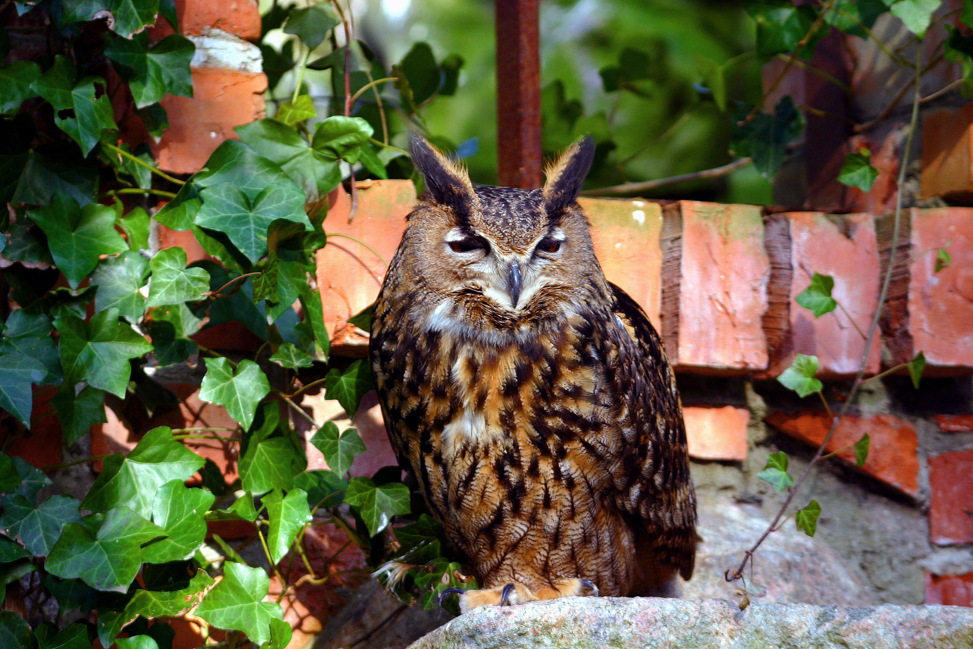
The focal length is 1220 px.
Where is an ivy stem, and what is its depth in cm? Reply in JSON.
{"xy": [872, 327], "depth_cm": 133.1}
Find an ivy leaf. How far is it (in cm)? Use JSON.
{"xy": [141, 473], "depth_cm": 112.6}
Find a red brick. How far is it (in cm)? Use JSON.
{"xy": [356, 260], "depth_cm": 132.1}
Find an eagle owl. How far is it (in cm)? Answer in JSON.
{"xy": [530, 394], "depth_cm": 113.8}
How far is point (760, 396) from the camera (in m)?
1.426
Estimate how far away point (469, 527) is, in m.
1.175
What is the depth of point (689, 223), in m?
1.390
